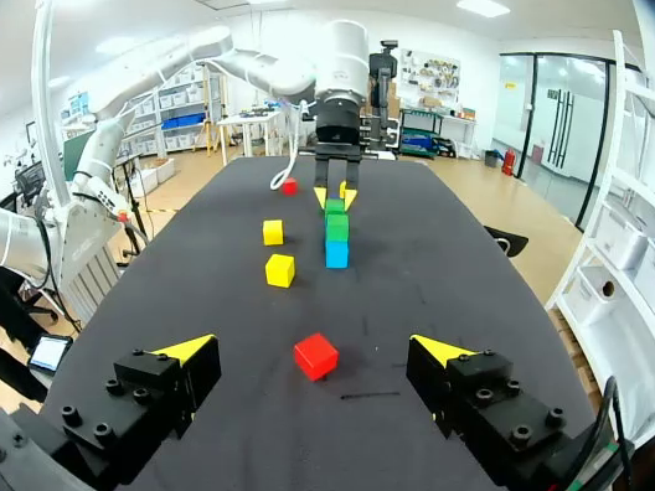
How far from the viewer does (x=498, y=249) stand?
0.431 m

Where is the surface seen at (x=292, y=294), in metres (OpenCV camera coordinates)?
(-0.046, 0.063, 0.334)

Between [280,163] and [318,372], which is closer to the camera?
[318,372]

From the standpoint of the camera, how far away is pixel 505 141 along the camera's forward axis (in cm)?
386.0

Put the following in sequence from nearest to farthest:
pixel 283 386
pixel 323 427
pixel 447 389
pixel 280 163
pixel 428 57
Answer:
pixel 447 389 → pixel 323 427 → pixel 283 386 → pixel 280 163 → pixel 428 57

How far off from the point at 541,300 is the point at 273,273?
186.0 centimetres

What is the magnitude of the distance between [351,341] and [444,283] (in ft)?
0.573

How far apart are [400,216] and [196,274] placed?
0.394 metres

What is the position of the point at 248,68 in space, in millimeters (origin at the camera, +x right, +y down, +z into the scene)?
(-159, -363, 430)

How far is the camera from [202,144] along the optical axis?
405.3cm

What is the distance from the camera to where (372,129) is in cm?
263.2

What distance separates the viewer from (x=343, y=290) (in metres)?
0.342

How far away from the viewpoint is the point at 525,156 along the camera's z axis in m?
3.390

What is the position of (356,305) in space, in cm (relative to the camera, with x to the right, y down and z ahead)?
(3.6, 7.5, 32.0)

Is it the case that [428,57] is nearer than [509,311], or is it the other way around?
[509,311]

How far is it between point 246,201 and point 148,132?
3.725 metres

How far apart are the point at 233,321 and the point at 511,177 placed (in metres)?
4.747

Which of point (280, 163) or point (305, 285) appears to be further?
point (280, 163)

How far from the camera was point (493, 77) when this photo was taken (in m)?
3.531

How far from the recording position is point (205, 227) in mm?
468

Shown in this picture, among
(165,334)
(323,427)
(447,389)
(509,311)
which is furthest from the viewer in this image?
(509,311)

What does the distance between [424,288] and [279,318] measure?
0.201 m

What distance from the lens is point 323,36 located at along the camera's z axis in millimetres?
376
